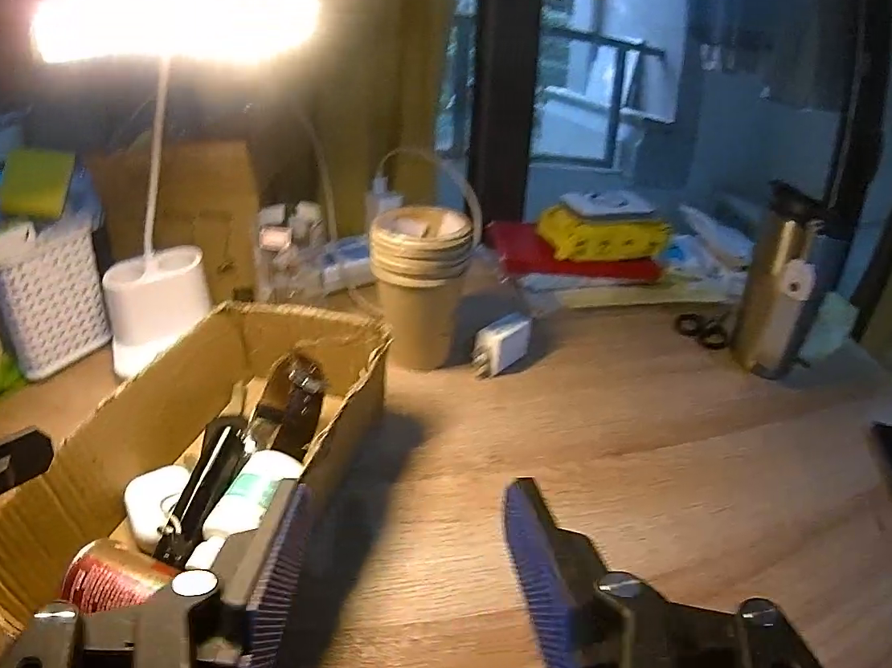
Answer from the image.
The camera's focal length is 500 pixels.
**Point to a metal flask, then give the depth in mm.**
(x=775, y=292), 329 mm

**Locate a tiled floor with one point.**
not in this picture

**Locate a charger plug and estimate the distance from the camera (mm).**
(x=501, y=343), 372 mm

